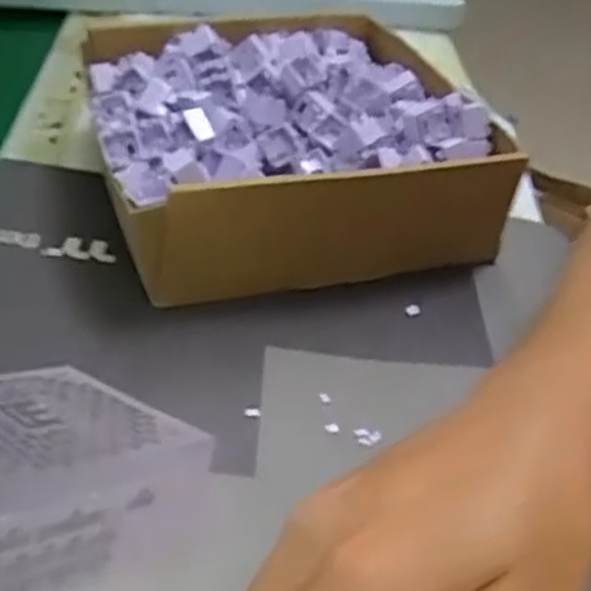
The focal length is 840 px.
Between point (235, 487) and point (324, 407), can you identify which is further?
point (324, 407)

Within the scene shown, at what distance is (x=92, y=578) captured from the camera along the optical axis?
29.4cm

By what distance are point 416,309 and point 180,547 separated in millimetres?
184

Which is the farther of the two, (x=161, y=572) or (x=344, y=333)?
(x=344, y=333)

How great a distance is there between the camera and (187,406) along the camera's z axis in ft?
1.180

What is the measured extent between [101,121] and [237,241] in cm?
10.7

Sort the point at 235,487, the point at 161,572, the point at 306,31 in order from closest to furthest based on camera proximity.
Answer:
1. the point at 161,572
2. the point at 235,487
3. the point at 306,31

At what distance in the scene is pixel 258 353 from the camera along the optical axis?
389 millimetres

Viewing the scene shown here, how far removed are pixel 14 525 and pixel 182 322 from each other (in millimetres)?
138

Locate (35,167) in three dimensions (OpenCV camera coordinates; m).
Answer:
(-0.159, -0.078, 0.508)

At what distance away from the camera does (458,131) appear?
45.6cm

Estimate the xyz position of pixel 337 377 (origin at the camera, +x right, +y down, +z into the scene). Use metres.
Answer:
(0.019, 0.038, 0.388)

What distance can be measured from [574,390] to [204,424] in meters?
0.157

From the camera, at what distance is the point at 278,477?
0.339 metres

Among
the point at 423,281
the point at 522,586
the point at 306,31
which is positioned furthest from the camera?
the point at 306,31

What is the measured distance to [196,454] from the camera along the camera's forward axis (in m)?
0.342

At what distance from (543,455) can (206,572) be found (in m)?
0.133

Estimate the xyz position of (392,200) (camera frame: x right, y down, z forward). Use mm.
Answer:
(47, -47, 411)

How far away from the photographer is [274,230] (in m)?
0.399

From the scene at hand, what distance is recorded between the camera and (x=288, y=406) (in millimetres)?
368

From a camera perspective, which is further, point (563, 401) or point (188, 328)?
point (188, 328)

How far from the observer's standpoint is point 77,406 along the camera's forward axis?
352mm
